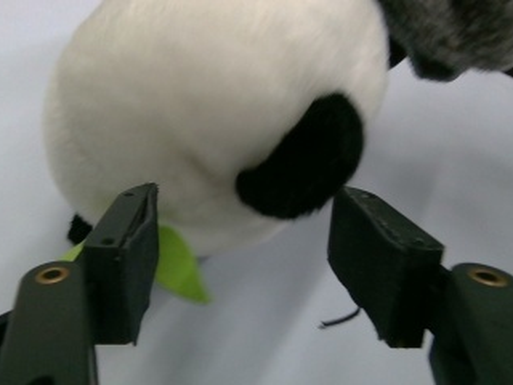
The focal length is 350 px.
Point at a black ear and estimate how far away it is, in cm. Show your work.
Pixel: (289, 186)
Edges: (259, 211), (358, 115)
Span in the image = √((358 − 259)² + (211 − 115)²) = 138 px
Physical span ≈ 4.3 cm
Distance = focal length × physical span / span in the image = 350 × 4.3 / 138 = 10.9 cm
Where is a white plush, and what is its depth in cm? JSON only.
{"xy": [189, 77], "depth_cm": 10.4}
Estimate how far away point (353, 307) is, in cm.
18.1
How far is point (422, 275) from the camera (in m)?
0.07
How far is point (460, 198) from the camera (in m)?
0.26
